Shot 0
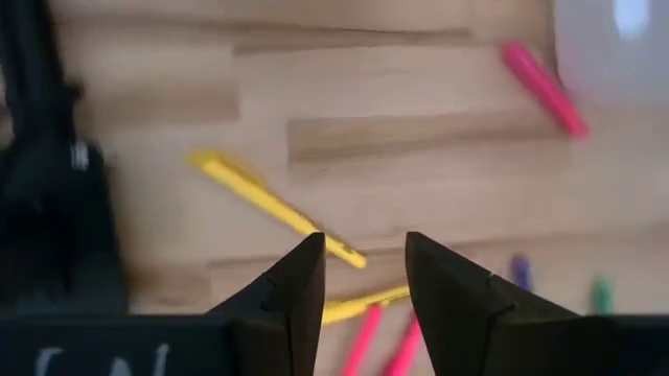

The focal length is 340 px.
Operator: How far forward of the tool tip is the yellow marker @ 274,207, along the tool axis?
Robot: Approx. 11.0 cm.
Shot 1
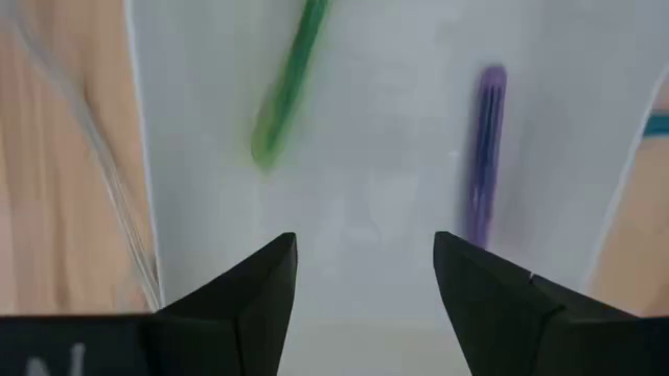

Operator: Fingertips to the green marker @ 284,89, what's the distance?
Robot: Approx. 7.7 cm.
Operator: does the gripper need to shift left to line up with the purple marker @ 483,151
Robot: Nope.
